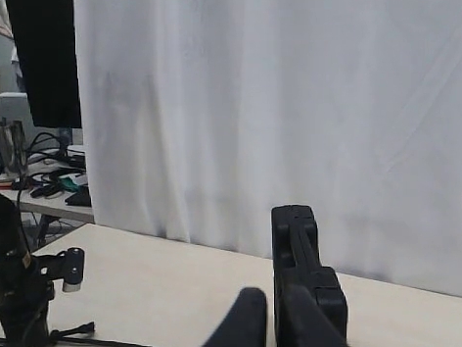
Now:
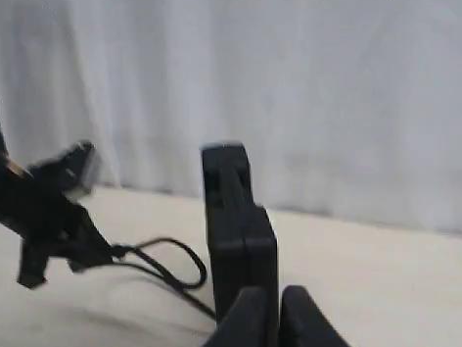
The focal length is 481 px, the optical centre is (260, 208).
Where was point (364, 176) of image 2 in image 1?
[423, 243]
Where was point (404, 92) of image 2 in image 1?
out of view
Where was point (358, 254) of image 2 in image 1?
[416, 319]
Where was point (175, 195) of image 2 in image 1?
[241, 253]
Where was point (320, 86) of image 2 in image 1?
[382, 157]
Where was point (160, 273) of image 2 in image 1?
hidden
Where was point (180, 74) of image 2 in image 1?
[252, 141]
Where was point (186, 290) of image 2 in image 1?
hidden
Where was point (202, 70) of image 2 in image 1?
[271, 138]
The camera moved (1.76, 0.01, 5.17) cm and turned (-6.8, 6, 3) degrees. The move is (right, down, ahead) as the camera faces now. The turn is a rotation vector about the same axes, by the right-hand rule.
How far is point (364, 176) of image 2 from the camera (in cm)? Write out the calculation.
Match in image 1: (423, 243)
Lens distortion: small
With the camera's turn undone = (423, 243) rotated by (6.8, -6, -3) degrees = (369, 179)
Disparity in x = 369 - 364 = 5 px, too small to triangulate
Estimated depth ≈ 81.6 cm
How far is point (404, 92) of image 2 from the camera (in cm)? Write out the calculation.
Match in image 1: out of view, so can't triangulate
Estimated depth ≈ 72.7 cm
